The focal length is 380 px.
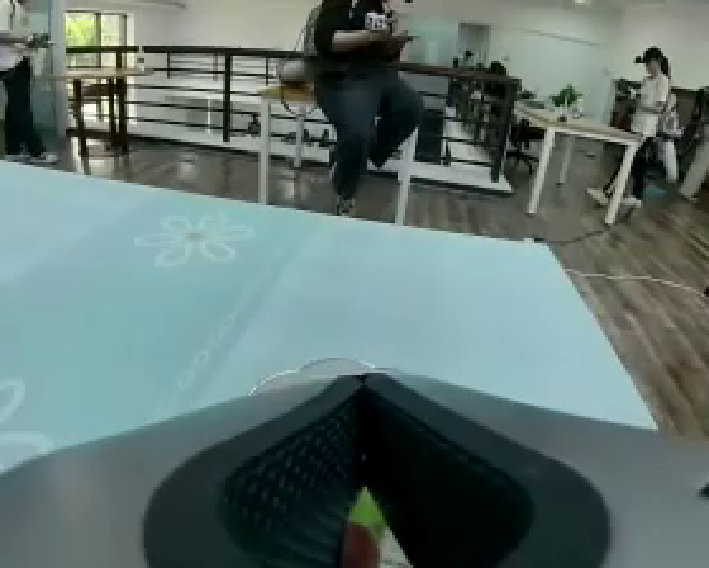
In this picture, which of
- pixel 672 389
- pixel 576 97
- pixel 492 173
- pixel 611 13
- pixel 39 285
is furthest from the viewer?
pixel 611 13

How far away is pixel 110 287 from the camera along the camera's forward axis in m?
0.38

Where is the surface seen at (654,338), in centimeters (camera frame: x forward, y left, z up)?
(153.0, -136.5, -30.8)

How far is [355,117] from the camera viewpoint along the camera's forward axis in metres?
1.76

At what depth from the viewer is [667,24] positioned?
3.52 m

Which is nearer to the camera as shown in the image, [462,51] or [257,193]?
[257,193]

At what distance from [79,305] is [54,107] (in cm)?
401.6

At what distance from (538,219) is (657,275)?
0.90m

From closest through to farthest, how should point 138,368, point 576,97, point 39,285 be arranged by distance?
point 138,368 < point 39,285 < point 576,97

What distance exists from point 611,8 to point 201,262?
6.06 m

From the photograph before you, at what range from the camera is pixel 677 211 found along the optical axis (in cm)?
316.2

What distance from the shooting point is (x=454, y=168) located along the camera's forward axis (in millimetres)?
3317

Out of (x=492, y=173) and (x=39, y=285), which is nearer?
(x=39, y=285)

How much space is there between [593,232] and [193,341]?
2.90 m

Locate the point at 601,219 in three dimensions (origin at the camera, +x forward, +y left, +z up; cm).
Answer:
(275.6, -200.0, 44.9)

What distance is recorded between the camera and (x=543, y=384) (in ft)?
1.09

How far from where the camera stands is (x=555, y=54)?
4.24m

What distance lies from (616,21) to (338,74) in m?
4.83

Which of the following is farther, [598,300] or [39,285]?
[598,300]

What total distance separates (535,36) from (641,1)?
180.6cm

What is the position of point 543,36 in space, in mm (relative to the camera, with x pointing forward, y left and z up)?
(4146, -2617, 3235)

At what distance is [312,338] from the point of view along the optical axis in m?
0.36

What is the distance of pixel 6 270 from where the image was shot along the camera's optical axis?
0.36 meters
